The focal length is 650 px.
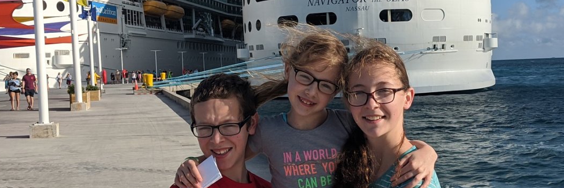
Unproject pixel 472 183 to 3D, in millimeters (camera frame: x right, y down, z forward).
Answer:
(3255, 1540, 10852)

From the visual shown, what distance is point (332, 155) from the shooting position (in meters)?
2.70

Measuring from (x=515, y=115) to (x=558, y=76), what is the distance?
52.2 metres

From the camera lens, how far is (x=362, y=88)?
246 cm

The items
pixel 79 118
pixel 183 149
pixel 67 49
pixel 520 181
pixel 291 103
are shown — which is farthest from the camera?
pixel 67 49

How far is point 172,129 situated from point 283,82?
9.36 m

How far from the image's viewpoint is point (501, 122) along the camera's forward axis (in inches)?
809

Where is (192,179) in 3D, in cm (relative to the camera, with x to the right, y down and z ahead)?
(-35, 34, 259)

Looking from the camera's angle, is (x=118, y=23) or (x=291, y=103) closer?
(x=291, y=103)

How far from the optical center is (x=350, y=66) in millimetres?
2530

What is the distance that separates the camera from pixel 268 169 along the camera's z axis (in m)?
7.19

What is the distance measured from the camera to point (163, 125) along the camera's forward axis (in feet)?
42.6

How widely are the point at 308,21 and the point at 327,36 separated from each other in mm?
24959

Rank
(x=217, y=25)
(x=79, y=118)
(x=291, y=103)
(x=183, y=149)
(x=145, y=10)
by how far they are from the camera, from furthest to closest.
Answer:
(x=217, y=25), (x=145, y=10), (x=79, y=118), (x=183, y=149), (x=291, y=103)

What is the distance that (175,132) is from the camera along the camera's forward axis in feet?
37.6

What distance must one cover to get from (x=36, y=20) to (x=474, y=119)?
1422 cm

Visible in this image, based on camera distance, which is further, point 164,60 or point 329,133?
point 164,60

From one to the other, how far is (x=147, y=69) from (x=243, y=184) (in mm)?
48220

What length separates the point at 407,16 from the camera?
26363mm

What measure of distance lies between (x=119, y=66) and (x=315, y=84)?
44.7m

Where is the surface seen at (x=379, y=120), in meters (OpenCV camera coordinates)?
(0.38, 0.10, 2.46)

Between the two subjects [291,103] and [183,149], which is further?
[183,149]

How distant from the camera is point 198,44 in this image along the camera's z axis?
197 ft
